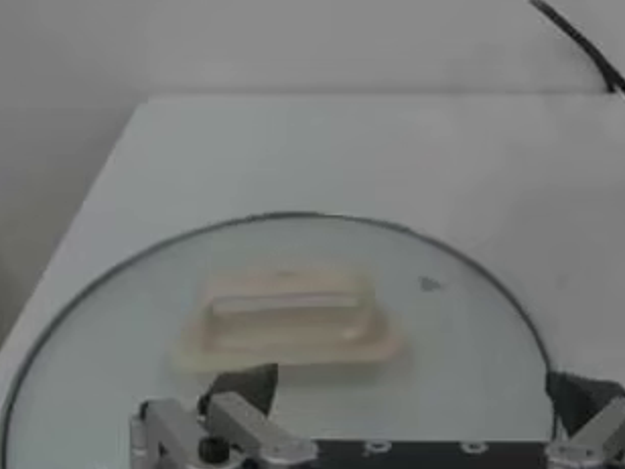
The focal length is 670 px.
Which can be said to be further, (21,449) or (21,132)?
(21,132)

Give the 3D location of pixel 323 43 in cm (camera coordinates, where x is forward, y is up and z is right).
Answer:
(60.6, 17.4, 1.1)

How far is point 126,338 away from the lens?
380mm

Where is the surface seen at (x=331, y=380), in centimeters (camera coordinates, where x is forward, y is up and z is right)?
(35.5, -7.7, 1.1)

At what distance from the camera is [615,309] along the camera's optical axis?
0.40 meters

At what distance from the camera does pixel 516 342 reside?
0.37 metres

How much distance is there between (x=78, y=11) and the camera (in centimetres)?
59.5

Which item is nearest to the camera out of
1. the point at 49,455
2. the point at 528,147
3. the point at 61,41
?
the point at 49,455

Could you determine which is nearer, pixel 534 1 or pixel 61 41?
pixel 534 1

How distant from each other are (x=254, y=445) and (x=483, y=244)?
32.6 cm

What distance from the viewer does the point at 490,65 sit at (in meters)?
0.61

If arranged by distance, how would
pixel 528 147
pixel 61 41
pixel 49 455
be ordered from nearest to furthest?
pixel 49 455, pixel 528 147, pixel 61 41

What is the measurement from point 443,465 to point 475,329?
0.24 m

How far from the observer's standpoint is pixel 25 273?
0.76 m

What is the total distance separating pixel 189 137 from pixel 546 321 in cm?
33.2

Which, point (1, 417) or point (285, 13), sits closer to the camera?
point (1, 417)

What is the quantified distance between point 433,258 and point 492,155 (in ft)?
0.50

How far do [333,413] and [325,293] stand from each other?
0.06m

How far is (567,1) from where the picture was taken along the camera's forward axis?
0.57 meters

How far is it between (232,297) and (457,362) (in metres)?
0.13

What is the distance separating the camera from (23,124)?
0.66 metres

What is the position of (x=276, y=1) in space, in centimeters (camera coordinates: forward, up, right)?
(58.4, 20.4, -3.0)

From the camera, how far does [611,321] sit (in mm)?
389
